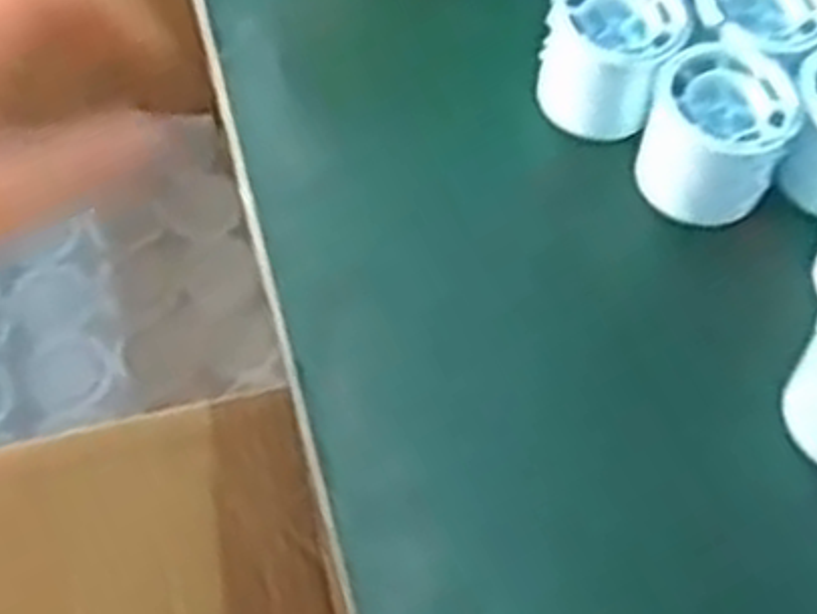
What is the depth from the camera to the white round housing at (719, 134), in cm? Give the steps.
Opposite edges: (756, 52), (670, 221)
Actual size across the view: about 7.6 cm
Size in pixels = sqrt((756 - 670)^2 + (221 - 52)^2) = 190 px
Focal length: about 1410 px
Distance = focal length * actual size / size in pixels = 1410 * 7.6 / 190 = 56.4 cm
